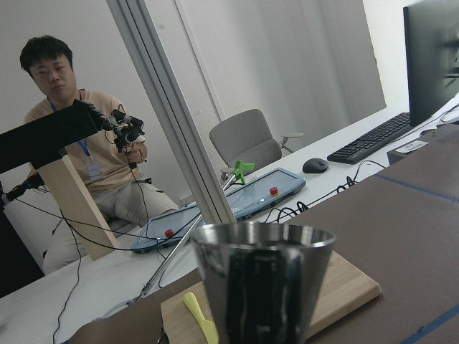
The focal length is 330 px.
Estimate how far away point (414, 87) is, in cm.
86.8
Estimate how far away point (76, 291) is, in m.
1.102
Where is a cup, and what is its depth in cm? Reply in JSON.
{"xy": [260, 283], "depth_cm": 21.9}
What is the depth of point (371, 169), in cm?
108.8
